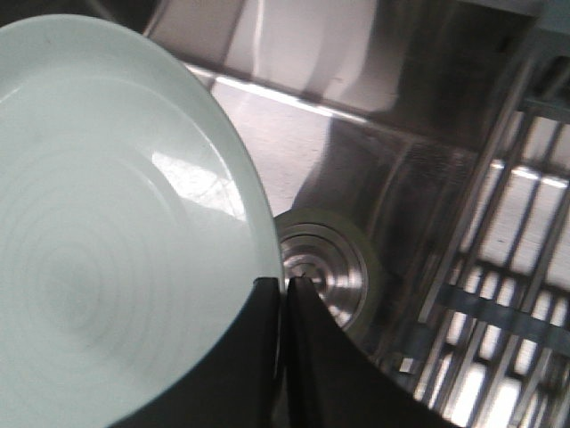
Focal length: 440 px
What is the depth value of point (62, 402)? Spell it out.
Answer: Six inches
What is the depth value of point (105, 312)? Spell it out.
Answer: Six inches
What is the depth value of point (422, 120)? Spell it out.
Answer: Sixteen inches
